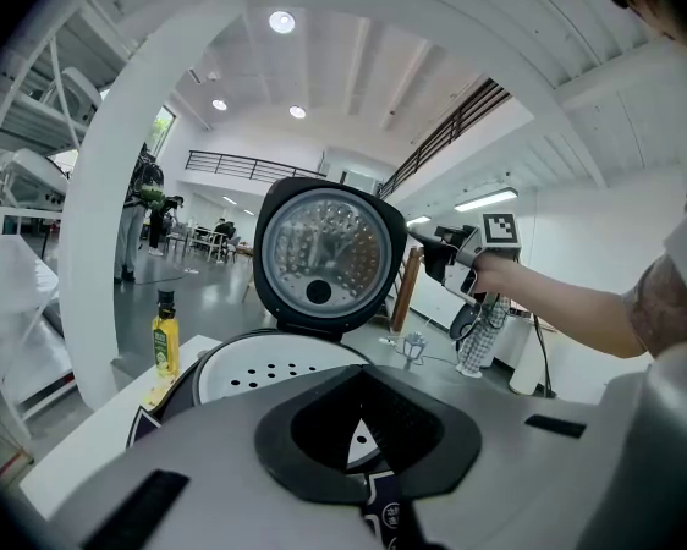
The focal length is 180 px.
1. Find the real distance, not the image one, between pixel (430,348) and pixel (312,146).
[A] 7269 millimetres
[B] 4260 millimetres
A
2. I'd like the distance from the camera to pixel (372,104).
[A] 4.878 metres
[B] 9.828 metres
A
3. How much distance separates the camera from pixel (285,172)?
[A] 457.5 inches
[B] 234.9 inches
B
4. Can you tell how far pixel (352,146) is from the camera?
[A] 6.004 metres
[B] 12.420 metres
A
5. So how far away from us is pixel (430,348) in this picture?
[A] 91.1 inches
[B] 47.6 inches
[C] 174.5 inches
A
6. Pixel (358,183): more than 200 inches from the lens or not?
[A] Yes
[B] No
A
